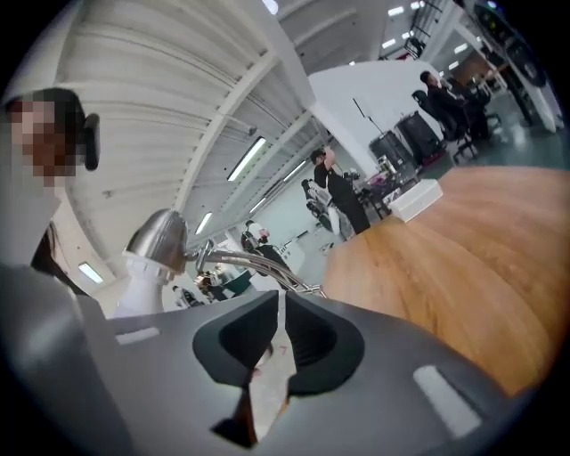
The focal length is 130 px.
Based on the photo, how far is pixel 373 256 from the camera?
528mm

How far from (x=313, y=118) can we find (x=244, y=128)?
195.4cm

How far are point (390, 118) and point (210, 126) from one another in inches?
145.11

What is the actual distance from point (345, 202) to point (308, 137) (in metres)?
3.776

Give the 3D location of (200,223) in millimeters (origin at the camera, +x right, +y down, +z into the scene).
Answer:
(-2485, -33, 3700)

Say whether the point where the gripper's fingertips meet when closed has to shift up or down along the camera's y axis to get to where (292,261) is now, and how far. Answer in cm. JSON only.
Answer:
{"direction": "down", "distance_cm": 84.9}

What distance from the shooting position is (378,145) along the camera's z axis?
218.5 centimetres

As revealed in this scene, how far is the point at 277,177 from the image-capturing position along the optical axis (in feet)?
16.783

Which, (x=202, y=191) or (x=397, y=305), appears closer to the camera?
(x=397, y=305)

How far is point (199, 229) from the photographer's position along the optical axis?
3.880 meters

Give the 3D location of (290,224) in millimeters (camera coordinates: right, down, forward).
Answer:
(322, -9, 5581)

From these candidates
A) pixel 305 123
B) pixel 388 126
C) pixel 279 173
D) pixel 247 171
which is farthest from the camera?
pixel 279 173

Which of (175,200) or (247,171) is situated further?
(247,171)

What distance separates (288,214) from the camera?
5.506m

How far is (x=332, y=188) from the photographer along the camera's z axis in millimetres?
1672

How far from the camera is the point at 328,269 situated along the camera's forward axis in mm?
744

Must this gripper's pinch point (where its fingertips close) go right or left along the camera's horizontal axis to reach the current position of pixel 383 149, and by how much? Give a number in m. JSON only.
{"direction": "right", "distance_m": 2.038}

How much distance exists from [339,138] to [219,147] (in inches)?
94.22

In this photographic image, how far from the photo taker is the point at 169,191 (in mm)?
2187

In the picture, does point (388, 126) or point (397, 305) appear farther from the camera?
point (388, 126)

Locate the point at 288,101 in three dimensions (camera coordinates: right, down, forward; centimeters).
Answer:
(10.4, -251.0, 217.0)

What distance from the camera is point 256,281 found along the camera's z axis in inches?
115.63

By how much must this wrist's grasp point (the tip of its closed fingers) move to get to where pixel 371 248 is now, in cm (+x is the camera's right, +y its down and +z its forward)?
(45.0, 6.2, 48.9)

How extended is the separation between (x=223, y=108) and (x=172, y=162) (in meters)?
1.198

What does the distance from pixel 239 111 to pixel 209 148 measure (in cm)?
79.0

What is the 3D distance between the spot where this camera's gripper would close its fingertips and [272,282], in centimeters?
291.4

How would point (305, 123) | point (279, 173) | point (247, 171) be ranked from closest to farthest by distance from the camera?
point (305, 123) → point (247, 171) → point (279, 173)
